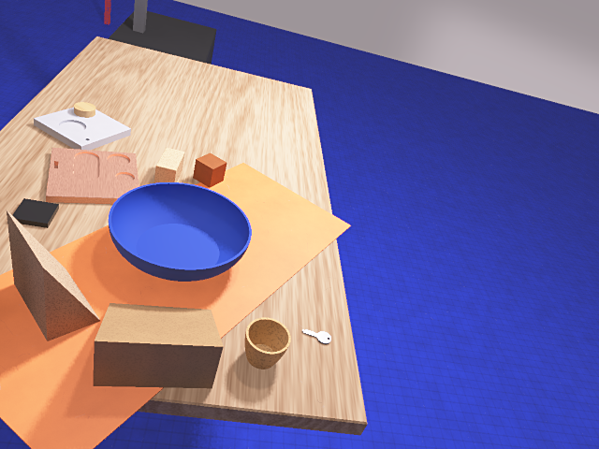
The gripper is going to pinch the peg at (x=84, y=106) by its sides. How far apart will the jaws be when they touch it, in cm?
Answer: 3.9 cm
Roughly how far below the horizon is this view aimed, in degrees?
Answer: 35 degrees
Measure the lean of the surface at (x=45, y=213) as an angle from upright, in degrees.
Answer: 90 degrees
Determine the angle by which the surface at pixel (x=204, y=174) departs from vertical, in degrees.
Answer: 0 degrees
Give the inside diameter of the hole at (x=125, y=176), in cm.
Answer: 3.1 cm
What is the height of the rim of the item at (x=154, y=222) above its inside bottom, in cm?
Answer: 5.2 cm
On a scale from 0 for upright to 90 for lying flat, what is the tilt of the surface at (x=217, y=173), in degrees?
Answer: 1 degree
